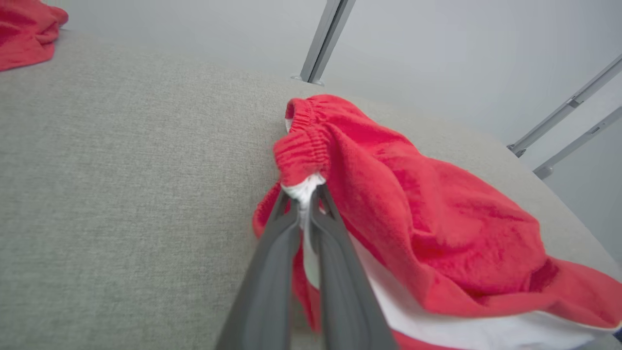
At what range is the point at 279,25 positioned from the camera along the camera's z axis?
552 millimetres

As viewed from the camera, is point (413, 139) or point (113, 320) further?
point (413, 139)

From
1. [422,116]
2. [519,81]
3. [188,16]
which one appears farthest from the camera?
[519,81]

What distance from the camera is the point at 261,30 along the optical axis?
553mm

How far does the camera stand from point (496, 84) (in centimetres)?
79.5

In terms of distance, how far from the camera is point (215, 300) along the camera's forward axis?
131mm

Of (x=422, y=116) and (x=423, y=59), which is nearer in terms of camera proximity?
(x=422, y=116)

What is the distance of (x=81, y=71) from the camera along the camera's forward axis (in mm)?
212

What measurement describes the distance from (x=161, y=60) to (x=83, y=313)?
26.7 centimetres

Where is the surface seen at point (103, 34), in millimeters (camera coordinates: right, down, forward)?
(-447, -291, 492)

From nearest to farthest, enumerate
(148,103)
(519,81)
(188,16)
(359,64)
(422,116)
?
(148,103), (422,116), (188,16), (359,64), (519,81)

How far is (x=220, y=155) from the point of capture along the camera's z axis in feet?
0.643

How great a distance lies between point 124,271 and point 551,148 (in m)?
1.511

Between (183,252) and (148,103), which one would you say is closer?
(183,252)

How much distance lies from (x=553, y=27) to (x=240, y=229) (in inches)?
40.90

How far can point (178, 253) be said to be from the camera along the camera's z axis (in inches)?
5.45

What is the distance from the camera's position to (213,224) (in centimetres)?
15.7

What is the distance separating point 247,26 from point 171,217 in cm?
53.5

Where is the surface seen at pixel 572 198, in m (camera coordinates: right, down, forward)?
(1.094, 0.125, 0.924)

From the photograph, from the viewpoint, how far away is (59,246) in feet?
0.392

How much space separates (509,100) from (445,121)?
2.061 ft

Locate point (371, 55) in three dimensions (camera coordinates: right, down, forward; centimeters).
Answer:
(17.1, -31.4, 65.2)

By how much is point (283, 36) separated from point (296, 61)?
0.231 ft
